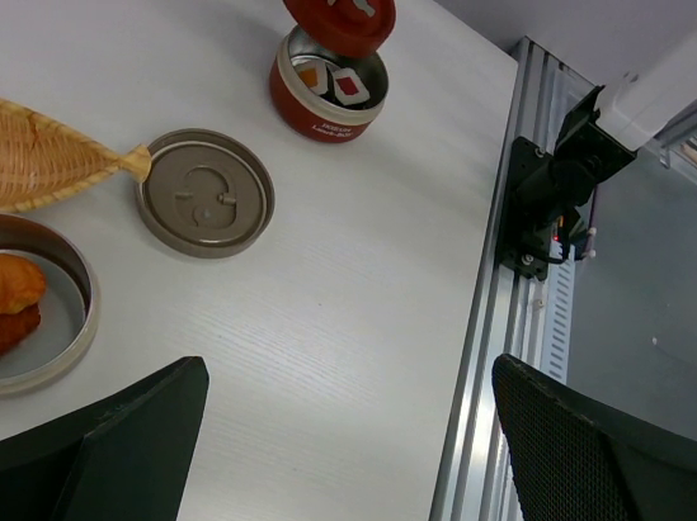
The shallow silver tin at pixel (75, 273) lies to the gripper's left.
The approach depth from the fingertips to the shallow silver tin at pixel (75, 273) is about 0.16 meters.
